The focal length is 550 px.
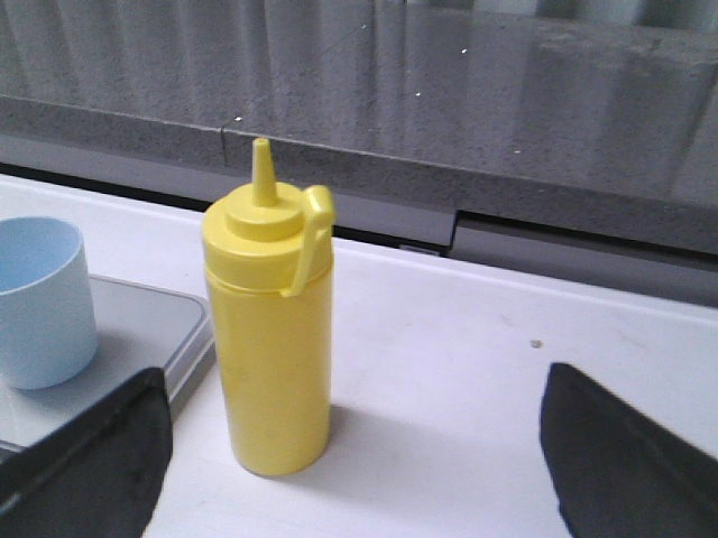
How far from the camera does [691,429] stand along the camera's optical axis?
0.369 m

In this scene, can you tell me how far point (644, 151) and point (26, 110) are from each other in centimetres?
59.9

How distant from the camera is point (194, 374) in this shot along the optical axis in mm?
393

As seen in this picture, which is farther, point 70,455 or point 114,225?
point 114,225

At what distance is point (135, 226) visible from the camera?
549 mm

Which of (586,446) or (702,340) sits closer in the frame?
(586,446)

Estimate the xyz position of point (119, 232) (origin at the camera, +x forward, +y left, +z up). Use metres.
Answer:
(0.541, 0.230, 0.023)

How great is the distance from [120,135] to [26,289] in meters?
0.306

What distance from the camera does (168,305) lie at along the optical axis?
1.307ft

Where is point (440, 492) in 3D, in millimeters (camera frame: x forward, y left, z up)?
(326, -50, -139)

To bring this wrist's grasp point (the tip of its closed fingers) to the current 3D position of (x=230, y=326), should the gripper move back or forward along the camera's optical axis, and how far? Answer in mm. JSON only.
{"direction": "forward", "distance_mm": 147}

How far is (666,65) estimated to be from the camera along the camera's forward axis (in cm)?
73.0

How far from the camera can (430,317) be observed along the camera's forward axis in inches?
17.74

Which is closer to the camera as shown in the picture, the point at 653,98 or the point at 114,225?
the point at 114,225

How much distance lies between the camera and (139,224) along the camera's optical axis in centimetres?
55.4

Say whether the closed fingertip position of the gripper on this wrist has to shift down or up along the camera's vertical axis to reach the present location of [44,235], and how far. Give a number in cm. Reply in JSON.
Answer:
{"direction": "up", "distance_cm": 4.4}

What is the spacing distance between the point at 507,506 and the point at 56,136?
539 mm

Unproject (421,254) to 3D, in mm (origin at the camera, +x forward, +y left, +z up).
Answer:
(523, -62, 1)

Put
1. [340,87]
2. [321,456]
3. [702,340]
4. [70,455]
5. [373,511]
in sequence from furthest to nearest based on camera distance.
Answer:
[340,87] > [702,340] > [321,456] > [373,511] > [70,455]

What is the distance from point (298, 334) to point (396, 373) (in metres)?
0.158

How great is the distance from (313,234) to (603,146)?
0.407m

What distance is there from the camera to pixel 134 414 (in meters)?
0.095

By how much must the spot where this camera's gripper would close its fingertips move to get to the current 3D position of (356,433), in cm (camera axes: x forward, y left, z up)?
(24.0, 0.3, -8.2)

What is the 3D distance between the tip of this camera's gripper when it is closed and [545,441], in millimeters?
36

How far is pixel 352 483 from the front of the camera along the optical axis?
1.075 ft

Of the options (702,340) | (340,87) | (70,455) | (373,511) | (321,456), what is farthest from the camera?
(340,87)

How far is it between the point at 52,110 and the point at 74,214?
0.344 feet
